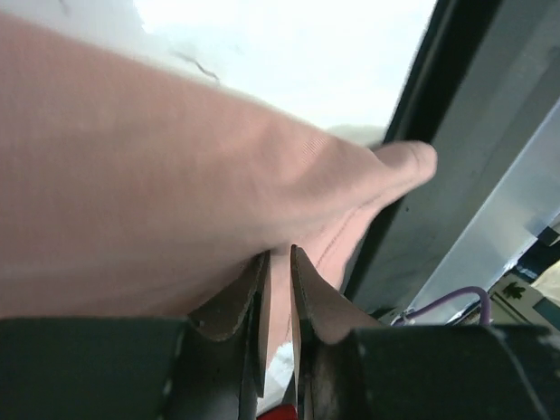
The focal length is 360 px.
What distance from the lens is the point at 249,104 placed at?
9.7 centimetres

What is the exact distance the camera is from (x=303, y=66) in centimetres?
9.9

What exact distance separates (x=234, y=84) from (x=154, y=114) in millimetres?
21

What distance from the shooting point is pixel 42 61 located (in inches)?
2.56

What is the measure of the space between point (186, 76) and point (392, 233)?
0.168 meters

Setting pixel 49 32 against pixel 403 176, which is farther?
pixel 403 176

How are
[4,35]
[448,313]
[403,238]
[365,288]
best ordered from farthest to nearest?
[448,313] > [365,288] > [403,238] > [4,35]

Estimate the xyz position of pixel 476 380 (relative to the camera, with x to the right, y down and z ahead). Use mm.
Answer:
(17, 15, 30)

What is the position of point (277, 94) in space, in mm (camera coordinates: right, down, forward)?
(-1, -33, 100)

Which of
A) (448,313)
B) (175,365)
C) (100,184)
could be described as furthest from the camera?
(448,313)

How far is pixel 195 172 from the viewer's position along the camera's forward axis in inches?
3.93

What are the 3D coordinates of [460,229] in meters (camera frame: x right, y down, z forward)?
(0.151, 0.016, 0.294)

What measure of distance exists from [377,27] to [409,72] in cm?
3.1

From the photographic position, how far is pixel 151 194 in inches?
3.75

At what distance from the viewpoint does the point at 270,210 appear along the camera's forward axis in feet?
0.399

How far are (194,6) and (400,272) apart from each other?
0.828ft

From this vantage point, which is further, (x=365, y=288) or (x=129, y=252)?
(x=365, y=288)

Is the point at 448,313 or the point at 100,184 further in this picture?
the point at 448,313

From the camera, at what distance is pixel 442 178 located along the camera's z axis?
0.203 metres

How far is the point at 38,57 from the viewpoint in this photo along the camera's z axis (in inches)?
2.53

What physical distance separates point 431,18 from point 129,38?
0.097 metres

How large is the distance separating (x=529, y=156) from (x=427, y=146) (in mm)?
169

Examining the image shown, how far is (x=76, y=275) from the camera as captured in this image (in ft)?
0.316
